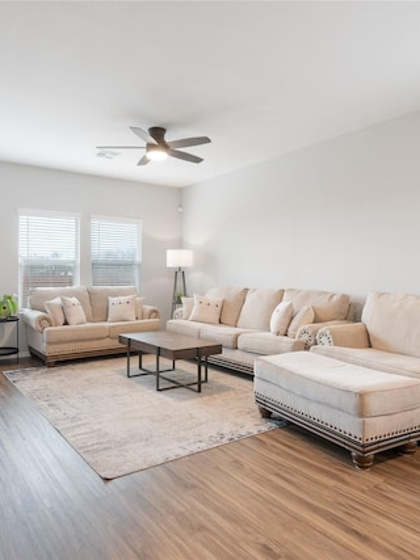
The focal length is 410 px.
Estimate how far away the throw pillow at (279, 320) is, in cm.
474.2
